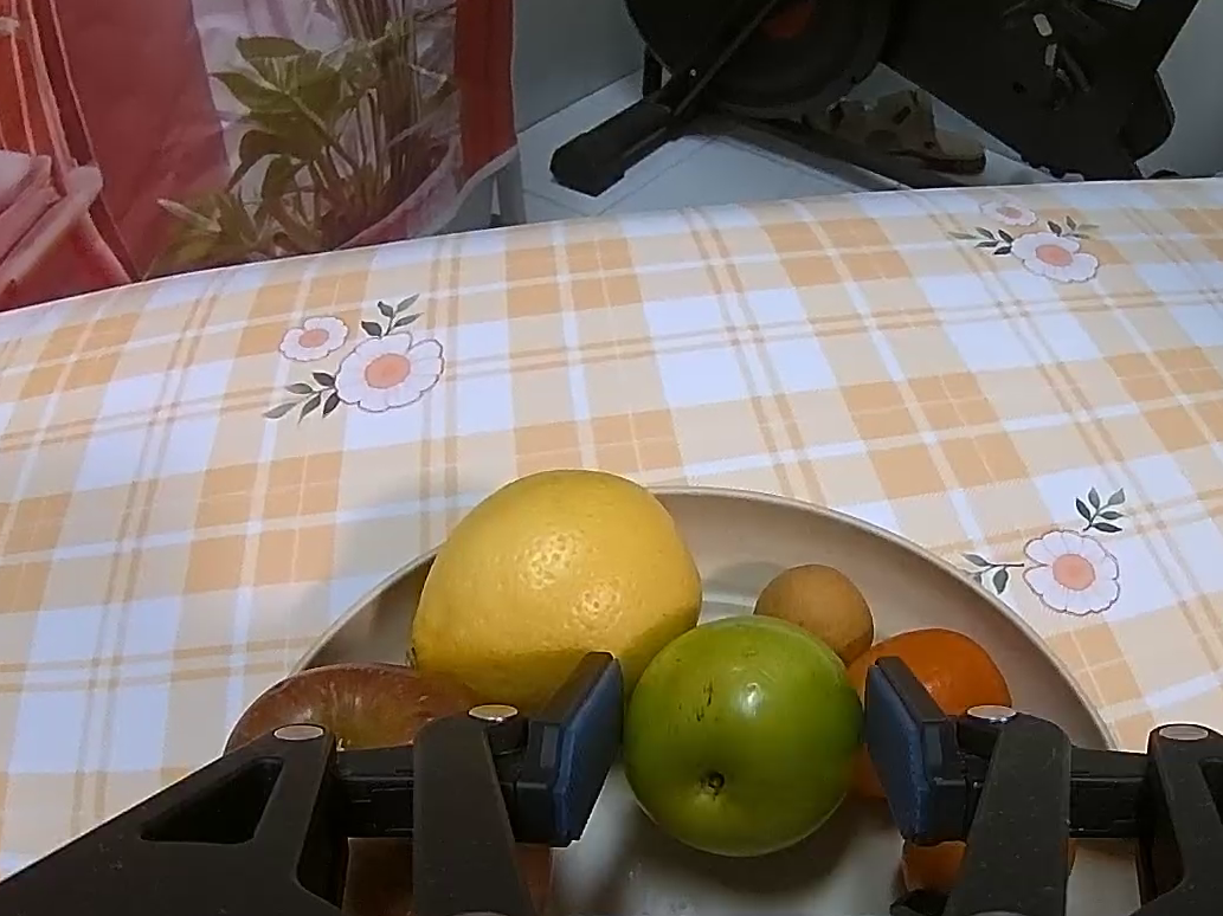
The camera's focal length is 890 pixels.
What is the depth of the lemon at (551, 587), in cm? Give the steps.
Real size ~ 5.9 cm
Endpoints: (416, 613), (693, 560)
Size in pixels = sqrt((693 - 416)**2 + (613 - 560)**2) = 282 px
Depth = focal length * real size / size in pixels = 890 * 5.9 / 282 = 18.6 cm
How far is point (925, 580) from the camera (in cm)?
21.0
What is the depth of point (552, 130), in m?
1.34
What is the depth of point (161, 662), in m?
0.20
